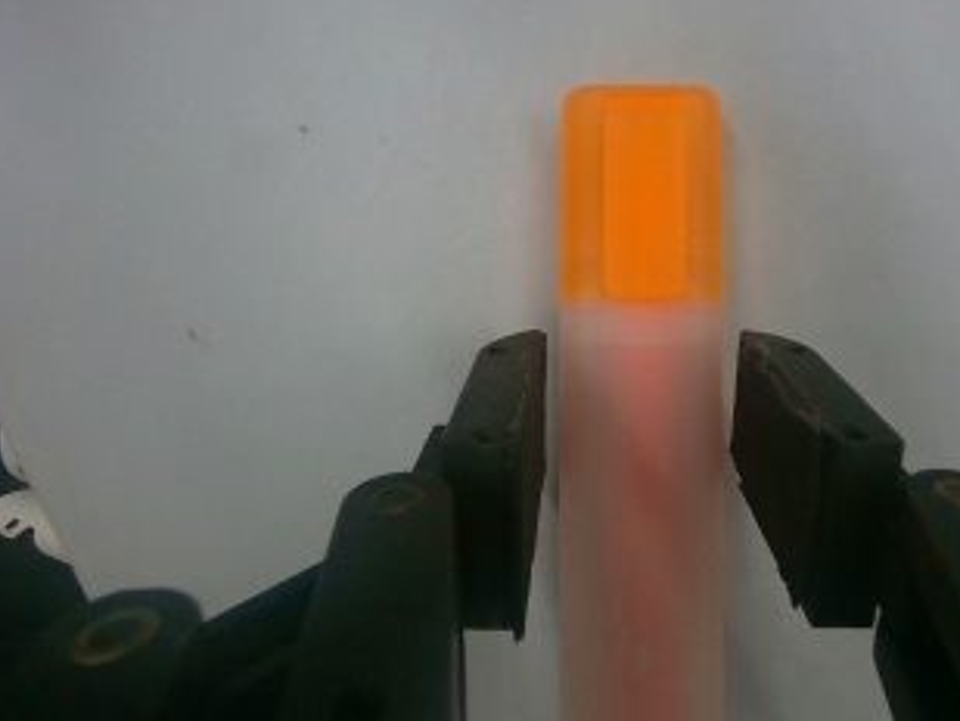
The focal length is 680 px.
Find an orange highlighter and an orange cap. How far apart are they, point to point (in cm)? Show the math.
Orange highlighter: at (641, 436), depth ≈ 8.8 cm
Orange cap: at (641, 132), depth ≈ 10.6 cm
Offset across the image ≈ 4.5 cm
Depth offset = 10.6 − 8.8 = 1.8 cm
Total distance = √(offset across the image² + depth offset²) = √(4.5² + 1.8²) = 4.8 cm
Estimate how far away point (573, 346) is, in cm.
10.2
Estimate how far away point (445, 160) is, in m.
0.122
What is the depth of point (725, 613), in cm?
11.9
